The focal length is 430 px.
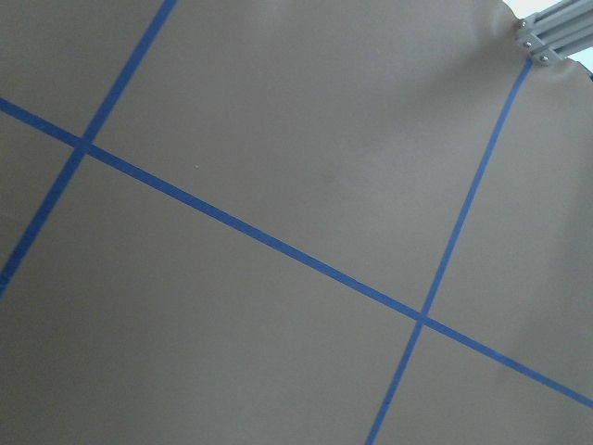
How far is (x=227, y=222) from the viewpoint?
16.75 inches

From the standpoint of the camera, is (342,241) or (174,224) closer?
(174,224)

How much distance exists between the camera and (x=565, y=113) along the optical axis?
1.892ft

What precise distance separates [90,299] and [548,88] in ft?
1.97

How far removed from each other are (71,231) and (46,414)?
0.526ft

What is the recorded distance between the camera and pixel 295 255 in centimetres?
44.9

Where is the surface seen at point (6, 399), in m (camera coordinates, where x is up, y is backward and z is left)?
(-0.148, -0.361, 0.246)

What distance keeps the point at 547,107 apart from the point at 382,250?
1.015 ft

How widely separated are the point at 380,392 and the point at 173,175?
1.060 ft

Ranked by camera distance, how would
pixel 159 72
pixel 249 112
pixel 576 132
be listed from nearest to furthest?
pixel 159 72
pixel 249 112
pixel 576 132

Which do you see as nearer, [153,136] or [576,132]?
[153,136]

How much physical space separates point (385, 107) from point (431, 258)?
18.2 centimetres

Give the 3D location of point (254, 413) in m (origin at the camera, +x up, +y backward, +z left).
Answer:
(-0.190, -0.433, 0.042)

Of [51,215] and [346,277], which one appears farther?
[346,277]

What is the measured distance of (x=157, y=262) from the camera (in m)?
0.40

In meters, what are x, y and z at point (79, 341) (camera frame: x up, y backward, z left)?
(-0.104, -0.381, 0.192)

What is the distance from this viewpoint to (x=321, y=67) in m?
0.46

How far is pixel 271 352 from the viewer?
1.441ft

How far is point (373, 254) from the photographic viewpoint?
0.48 m

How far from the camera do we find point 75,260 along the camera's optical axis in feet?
1.25

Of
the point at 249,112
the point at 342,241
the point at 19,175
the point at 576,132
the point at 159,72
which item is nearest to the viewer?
the point at 19,175

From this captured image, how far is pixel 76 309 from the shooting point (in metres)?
0.38

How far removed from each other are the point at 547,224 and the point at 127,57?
537 millimetres
